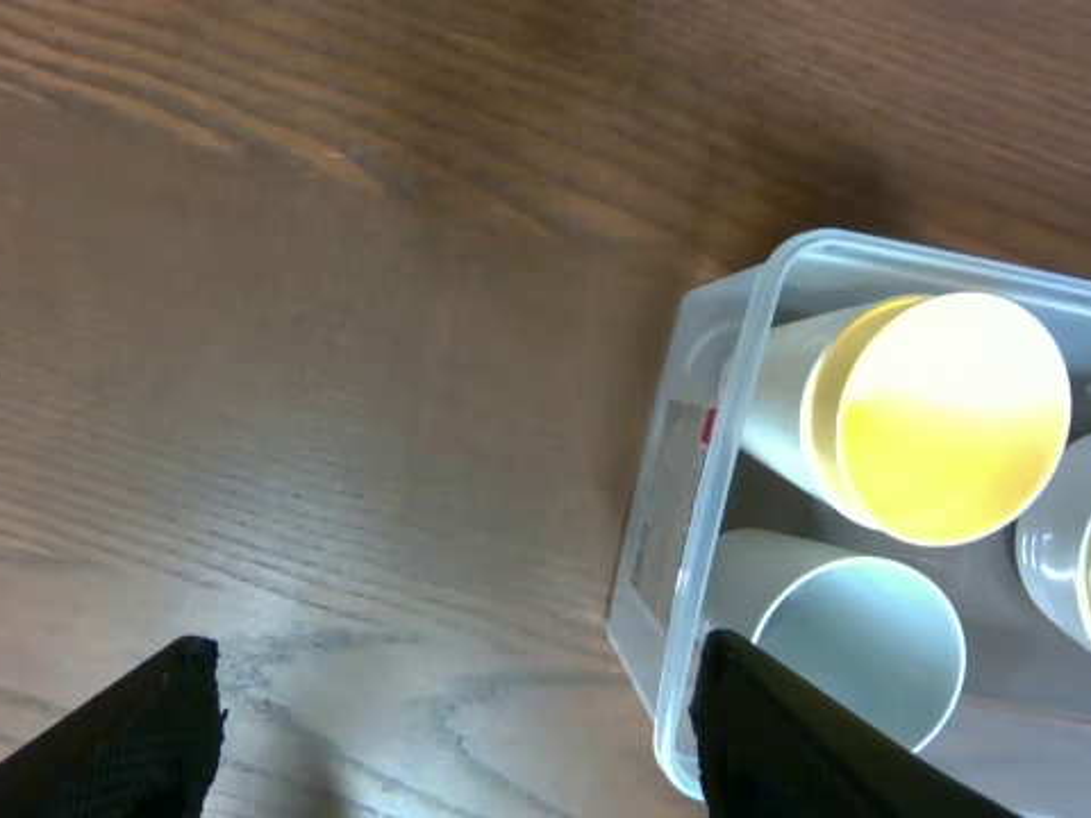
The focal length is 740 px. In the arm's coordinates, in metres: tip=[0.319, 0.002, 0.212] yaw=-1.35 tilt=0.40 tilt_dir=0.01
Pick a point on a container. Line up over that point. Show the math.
Container: at (1051, 741)
Going straight down, the gripper lands at: (393, 453)
Offset right in the picture ≈ 0.319 m
Offset up in the picture ≈ -0.139 m
Picture right, in the arm's axes = (cos(yaw), sin(yaw)) = (cos(-1.35), sin(-1.35)) = (0.219, -0.976)
Picture up, in the arm's axes = (-sin(yaw), cos(yaw)) = (0.976, 0.219)
Move = offset right × picture right + offset up × picture up = 0.319 × (0.219, -0.976) + (-0.139) × (0.976, 0.219) = (-0.066, -0.342) m
Goal = tip + move = (0.319, 0.002) + (-0.066, -0.342) = (0.253, -0.340) m
Length of the move = √((-0.066)² + (-0.342)²) = 0.348 m
Lined up to begin with (within 0.02 m)? 0.348 ≥ 0.02, so no
